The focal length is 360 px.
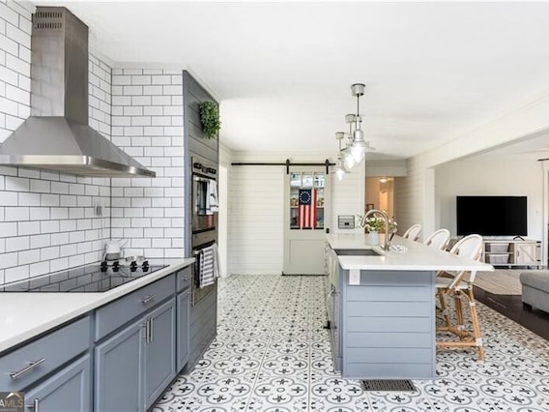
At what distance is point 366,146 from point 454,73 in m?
0.96

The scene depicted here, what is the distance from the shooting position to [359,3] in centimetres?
204

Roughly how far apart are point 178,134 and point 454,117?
3.48 m

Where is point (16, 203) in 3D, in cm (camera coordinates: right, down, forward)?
(-144, -1, 202)

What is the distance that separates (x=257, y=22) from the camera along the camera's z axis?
2267 mm

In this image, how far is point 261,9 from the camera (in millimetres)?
2107

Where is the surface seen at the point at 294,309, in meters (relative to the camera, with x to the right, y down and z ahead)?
(0.27, 1.38, 4.85)

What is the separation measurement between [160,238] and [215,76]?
1501 mm

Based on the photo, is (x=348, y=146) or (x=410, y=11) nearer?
(x=410, y=11)

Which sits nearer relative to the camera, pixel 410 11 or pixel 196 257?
pixel 410 11

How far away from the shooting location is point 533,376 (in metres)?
2.89

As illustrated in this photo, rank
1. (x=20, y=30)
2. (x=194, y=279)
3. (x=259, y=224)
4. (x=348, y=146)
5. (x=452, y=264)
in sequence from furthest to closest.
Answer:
(x=259, y=224), (x=348, y=146), (x=194, y=279), (x=452, y=264), (x=20, y=30)

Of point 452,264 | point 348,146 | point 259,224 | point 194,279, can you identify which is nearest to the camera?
point 452,264

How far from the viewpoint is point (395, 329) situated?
2837 millimetres

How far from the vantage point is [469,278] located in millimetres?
3349

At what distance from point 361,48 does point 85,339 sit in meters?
2.49

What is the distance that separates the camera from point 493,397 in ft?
8.45

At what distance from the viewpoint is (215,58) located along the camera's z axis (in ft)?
9.31

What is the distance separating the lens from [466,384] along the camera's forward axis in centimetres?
277

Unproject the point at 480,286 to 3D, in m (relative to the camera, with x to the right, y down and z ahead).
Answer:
(3.50, 1.37, 6.12)

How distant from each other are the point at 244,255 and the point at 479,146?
463 cm

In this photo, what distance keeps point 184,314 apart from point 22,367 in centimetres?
156

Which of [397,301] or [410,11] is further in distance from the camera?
[397,301]
